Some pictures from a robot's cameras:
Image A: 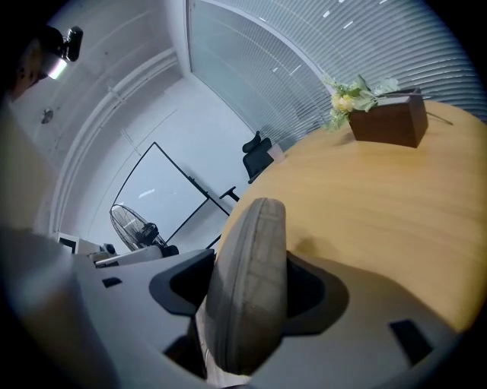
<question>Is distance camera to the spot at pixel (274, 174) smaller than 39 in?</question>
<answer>yes</answer>
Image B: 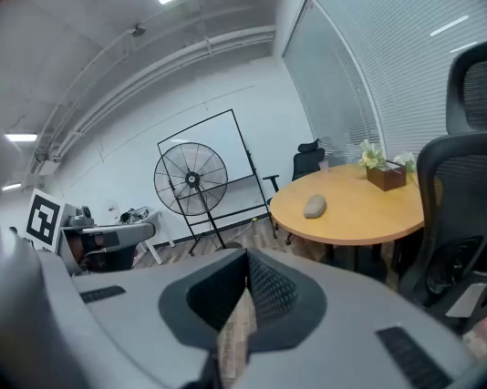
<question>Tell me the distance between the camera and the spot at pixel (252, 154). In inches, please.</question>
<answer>78.1</answer>
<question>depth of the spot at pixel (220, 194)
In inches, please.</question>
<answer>57.2</answer>
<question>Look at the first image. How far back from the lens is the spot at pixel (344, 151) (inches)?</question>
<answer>10.6</answer>
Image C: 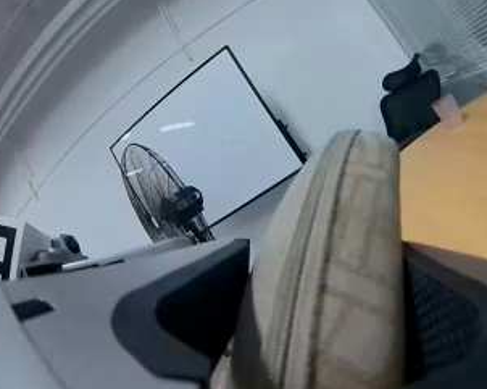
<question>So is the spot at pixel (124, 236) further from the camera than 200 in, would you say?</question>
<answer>no</answer>
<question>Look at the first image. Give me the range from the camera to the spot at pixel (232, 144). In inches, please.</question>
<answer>58.2</answer>
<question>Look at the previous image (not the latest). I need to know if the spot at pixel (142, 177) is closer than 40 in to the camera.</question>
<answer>no</answer>
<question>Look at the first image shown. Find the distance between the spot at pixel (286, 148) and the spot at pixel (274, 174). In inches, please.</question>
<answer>32.4</answer>
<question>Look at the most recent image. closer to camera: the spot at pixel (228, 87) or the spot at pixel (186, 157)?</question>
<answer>spot at pixel (228, 87)</answer>
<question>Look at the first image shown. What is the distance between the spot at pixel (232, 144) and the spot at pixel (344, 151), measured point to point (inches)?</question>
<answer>55.6</answer>
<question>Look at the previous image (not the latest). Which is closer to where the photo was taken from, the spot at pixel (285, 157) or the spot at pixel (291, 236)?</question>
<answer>spot at pixel (291, 236)</answer>
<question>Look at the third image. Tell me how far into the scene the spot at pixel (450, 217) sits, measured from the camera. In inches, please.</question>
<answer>12.9</answer>
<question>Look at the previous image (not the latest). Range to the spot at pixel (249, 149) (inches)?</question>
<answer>77.6</answer>
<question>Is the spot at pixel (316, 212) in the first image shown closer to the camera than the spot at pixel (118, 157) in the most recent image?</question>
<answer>yes</answer>
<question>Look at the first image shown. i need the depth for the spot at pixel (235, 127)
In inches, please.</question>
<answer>56.8</answer>
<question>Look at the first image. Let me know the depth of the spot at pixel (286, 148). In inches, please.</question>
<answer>47.1</answer>
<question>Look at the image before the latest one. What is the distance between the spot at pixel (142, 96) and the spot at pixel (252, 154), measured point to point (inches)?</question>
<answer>91.4</answer>
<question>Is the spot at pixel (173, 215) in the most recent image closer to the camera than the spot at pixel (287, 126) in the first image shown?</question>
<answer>no</answer>
